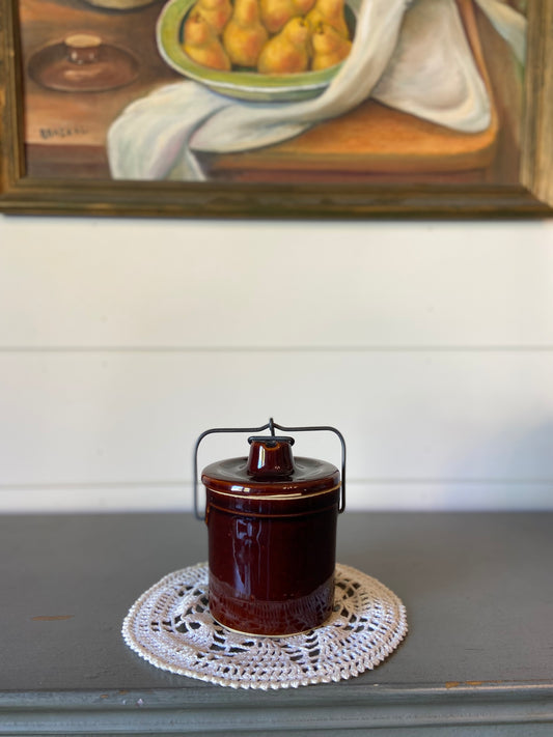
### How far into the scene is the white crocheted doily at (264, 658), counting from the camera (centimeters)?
Approximately 44.4 centimeters.

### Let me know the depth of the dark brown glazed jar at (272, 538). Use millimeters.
459 millimeters or so.

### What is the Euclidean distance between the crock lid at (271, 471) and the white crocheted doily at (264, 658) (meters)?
0.126 meters or so.

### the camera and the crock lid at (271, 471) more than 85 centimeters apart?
no

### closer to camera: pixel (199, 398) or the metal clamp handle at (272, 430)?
The metal clamp handle at (272, 430) is closer to the camera.

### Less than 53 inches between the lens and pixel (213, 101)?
yes

